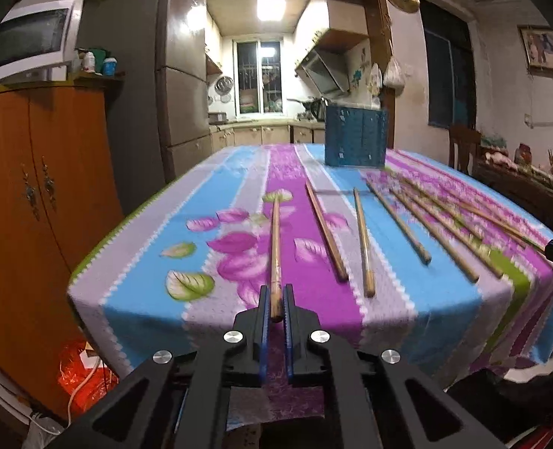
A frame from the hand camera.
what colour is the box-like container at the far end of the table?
It is dark blue.
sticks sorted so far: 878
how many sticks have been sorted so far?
878 sticks
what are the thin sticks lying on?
They are lying on the table with the striped, leaf-patterned cover.
How long would a straight line from pixel (113, 261) to pixel (317, 37) be? (in cm) Round it.
Around 238 centimetres, point to point.
Farther one, the loose chopsticks at (363, 245) or the tabletop at (133, 298)?
Looks like the loose chopsticks.
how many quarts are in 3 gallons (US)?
12 quarts
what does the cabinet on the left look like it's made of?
Wood
